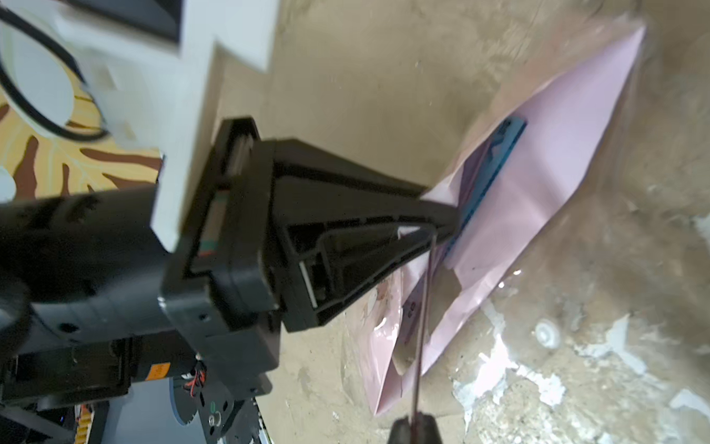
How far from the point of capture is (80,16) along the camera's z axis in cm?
9.3

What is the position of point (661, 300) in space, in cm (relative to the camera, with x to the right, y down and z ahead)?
(12.3, 2.9, 12.4)

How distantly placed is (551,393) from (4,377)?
37.1 cm

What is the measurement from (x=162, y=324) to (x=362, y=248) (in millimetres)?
83

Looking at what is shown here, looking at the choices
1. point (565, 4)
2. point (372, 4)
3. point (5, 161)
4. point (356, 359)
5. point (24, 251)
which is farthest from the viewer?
point (5, 161)

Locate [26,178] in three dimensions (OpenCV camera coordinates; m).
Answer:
(-0.423, -0.052, 0.540)

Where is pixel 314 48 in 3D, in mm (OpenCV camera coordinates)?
(-32, -144, 332)

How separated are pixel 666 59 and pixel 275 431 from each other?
0.350 meters

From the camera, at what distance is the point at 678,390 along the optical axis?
0.116m

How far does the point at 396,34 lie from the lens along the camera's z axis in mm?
254

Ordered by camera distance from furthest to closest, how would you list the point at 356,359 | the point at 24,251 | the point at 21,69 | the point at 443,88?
the point at 21,69 > the point at 356,359 > the point at 443,88 > the point at 24,251

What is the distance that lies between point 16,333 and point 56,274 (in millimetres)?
22

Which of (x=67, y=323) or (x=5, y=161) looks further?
(x=5, y=161)

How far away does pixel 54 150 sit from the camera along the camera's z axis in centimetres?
53.7

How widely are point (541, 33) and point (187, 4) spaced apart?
0.545 ft

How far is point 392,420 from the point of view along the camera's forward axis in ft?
0.710

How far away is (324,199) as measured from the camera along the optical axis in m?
0.135

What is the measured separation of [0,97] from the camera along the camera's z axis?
0.485m

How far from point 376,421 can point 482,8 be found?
24.7 cm

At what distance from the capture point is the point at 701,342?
0.370ft

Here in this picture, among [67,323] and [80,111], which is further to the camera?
[80,111]

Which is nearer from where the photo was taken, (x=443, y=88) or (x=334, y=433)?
(x=443, y=88)

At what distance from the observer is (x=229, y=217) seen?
0.122 meters
